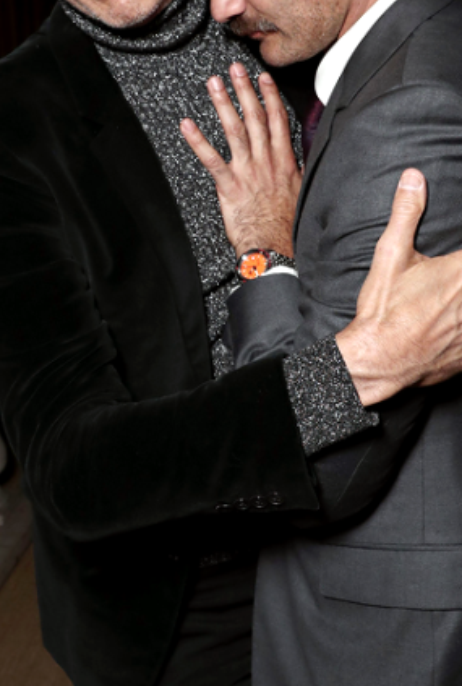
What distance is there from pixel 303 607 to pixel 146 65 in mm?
811

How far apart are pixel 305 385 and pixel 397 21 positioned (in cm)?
44

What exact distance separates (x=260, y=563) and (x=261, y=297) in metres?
0.41

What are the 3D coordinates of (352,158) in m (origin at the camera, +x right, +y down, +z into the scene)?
(0.13, -0.20, 1.18)

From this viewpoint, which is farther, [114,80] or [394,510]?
[114,80]

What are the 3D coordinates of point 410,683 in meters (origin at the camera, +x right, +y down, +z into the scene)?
(0.22, 0.41, 1.32)

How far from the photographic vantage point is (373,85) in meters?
1.21

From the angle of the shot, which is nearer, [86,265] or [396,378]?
[396,378]

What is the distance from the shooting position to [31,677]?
319 centimetres

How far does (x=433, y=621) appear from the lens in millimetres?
1301

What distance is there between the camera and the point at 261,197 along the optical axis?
4.99ft

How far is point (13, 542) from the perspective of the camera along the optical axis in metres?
3.92

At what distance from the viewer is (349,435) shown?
3.89 feet

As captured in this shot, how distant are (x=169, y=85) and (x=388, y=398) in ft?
2.26

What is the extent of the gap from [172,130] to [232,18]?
0.21 meters

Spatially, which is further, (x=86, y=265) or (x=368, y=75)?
(x=86, y=265)

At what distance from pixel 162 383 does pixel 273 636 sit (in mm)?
373

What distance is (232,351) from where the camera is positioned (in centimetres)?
136

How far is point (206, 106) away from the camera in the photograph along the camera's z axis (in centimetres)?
163

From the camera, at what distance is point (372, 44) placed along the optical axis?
1241mm

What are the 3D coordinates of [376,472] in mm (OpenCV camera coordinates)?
(166, 147, 1236)
